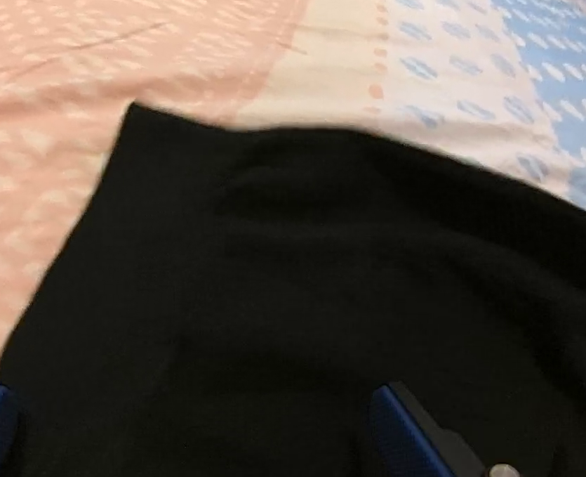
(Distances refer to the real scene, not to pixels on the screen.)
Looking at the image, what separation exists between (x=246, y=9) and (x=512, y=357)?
11.23 inches

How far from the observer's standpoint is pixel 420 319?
0.157 m

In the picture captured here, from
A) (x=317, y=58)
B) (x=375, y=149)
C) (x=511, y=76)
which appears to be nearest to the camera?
(x=375, y=149)

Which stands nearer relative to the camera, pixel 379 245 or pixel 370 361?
pixel 370 361

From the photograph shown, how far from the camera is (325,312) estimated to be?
150mm

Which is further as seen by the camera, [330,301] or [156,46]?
[156,46]

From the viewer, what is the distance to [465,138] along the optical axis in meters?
0.257

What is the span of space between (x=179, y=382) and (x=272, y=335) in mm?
34

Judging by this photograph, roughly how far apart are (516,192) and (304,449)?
14.7 centimetres

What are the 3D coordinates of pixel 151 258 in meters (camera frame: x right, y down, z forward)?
(-0.050, 0.007, 0.147)

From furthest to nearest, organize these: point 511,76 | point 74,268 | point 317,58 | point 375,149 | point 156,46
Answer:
point 511,76, point 317,58, point 156,46, point 375,149, point 74,268

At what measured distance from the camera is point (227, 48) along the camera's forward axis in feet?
0.832

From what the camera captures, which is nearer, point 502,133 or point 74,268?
point 74,268

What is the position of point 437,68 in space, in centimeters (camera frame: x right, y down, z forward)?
(11.8, -12.9, 30.3)

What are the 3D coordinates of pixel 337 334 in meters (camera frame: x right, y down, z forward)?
(0.016, 0.033, 0.146)

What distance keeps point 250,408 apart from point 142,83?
0.176m

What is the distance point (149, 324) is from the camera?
0.132 meters

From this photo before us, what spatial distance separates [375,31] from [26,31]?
0.859 ft

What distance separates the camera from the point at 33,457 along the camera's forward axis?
0.096m

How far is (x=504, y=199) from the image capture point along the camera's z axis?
0.185 metres

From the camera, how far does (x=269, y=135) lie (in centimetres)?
19.4

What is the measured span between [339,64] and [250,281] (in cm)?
18.3

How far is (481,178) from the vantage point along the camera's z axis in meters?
0.187
